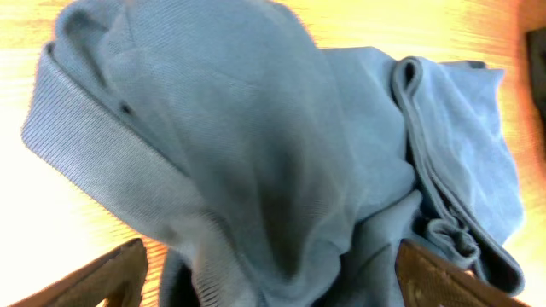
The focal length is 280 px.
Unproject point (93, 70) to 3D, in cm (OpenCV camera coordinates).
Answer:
(-7.8, -3.6, 11.9)

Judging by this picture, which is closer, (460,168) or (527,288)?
(460,168)

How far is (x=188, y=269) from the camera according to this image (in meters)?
0.143

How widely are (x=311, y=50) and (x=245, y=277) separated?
0.427 ft

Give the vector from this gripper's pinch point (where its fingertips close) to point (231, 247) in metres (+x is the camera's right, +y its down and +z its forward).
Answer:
(-0.018, 0.009, 0.030)

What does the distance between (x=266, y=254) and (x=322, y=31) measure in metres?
0.184

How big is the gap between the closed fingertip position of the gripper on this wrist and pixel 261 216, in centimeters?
4.3

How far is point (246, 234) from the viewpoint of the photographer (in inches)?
5.26

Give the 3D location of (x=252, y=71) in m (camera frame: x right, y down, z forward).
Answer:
(-0.011, -0.041, 0.136)

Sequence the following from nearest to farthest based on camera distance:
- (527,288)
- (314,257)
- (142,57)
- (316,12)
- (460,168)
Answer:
(142,57)
(314,257)
(316,12)
(460,168)
(527,288)

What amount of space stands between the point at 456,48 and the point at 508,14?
185 mm

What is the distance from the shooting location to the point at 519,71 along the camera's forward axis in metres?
0.438

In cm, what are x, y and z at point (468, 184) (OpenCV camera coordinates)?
(17.9, 2.8, 25.2)

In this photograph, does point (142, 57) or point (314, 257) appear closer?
point (142, 57)

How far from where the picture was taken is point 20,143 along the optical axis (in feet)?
0.426

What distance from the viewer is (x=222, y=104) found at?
128 millimetres

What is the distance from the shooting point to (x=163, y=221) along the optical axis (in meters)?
0.127

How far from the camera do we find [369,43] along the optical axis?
25.8 centimetres

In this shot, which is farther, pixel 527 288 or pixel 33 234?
pixel 527 288

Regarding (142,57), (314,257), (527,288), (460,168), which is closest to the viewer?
(142,57)

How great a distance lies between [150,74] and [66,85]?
3.6 centimetres

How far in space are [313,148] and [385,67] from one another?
135 millimetres

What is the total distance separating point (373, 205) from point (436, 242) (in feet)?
0.208

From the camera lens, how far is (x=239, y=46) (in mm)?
134

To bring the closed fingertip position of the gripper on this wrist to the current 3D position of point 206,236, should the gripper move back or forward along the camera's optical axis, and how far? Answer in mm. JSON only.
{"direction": "forward", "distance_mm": 28}

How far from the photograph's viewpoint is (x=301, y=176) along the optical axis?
0.470ft

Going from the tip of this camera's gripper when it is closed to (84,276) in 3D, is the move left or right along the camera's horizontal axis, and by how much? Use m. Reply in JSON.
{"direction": "left", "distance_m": 0.045}
